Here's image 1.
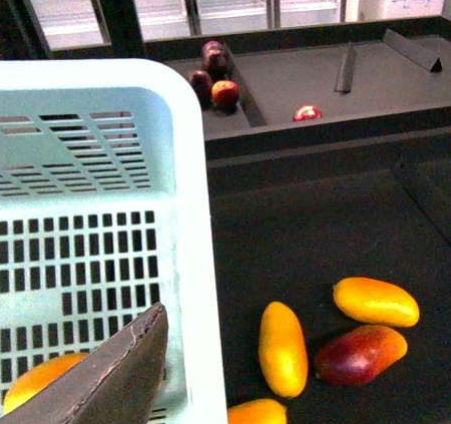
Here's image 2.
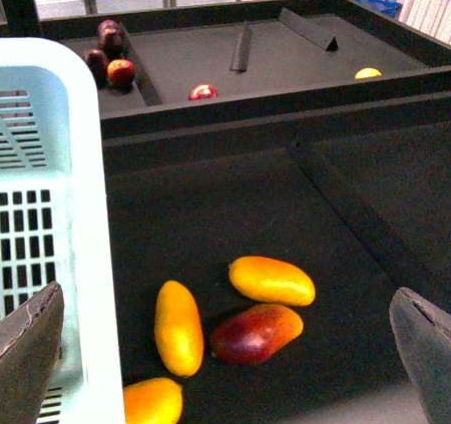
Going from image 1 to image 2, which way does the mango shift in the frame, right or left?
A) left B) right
A) left
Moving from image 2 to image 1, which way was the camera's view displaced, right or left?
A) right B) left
B) left
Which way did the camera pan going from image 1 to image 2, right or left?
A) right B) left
A) right
